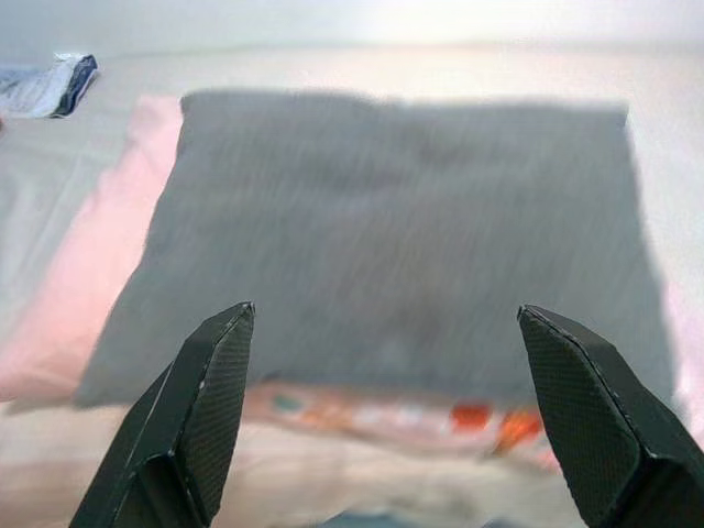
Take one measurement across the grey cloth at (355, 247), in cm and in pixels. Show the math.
Actual size ~ 30.5 cm
Opposite edges: (147, 248), (644, 246)
Size in the image = sqrt((644 - 147)**2 + (248 - 246)**2) = 497 px
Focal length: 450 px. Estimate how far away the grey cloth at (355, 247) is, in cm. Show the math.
Depth = focal length * actual size / size in the image = 450 * 30.5 / 497 = 27.6 cm
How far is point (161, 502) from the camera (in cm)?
6.7
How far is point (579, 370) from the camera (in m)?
0.084
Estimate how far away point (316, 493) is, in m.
0.367
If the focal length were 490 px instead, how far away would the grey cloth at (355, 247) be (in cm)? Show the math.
Depth = focal length * actual size / size in the image = 490 * 30.5 / 497 = 30.1 cm
